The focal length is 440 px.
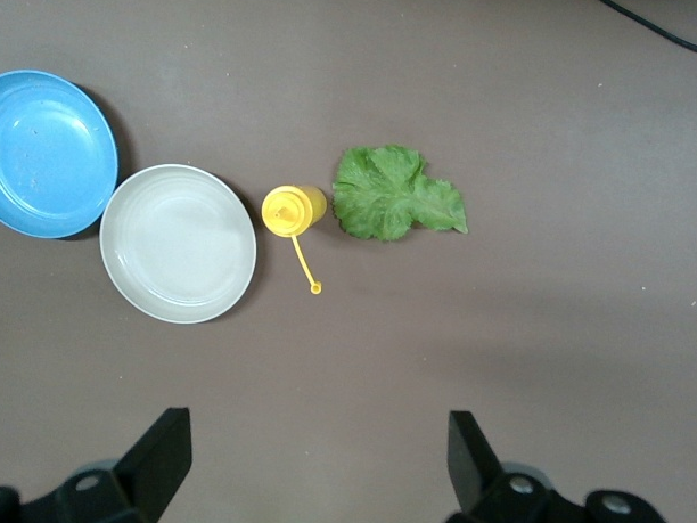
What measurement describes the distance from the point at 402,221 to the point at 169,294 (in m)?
0.312

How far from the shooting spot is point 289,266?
55.9cm

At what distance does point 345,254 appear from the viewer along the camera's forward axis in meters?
0.550

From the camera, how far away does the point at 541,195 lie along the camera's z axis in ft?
1.695

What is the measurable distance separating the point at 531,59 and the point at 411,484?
0.561 meters

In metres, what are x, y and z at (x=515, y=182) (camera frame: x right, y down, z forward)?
(0.197, -0.093, 0.517)

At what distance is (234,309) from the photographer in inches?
22.71

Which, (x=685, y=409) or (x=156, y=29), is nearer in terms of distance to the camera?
(x=156, y=29)

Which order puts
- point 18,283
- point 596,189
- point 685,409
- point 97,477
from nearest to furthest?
point 97,477 → point 596,189 → point 685,409 → point 18,283

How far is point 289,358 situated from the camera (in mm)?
584

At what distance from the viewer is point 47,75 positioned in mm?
518

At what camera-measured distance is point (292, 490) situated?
0.625 meters

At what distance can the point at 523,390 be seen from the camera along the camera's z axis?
0.566m

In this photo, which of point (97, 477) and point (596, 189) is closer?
point (97, 477)

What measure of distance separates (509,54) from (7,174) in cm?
63.2

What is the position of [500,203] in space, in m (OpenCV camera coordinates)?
(0.181, -0.069, 0.522)

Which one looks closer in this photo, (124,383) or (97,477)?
(97,477)

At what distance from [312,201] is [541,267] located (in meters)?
0.295

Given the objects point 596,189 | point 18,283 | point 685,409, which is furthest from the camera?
point 18,283

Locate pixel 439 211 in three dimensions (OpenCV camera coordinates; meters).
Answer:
(0.107, -0.059, 0.519)

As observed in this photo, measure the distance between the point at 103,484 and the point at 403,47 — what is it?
1.666 feet

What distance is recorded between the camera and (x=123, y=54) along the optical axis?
1.725 feet

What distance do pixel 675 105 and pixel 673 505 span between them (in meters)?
0.512
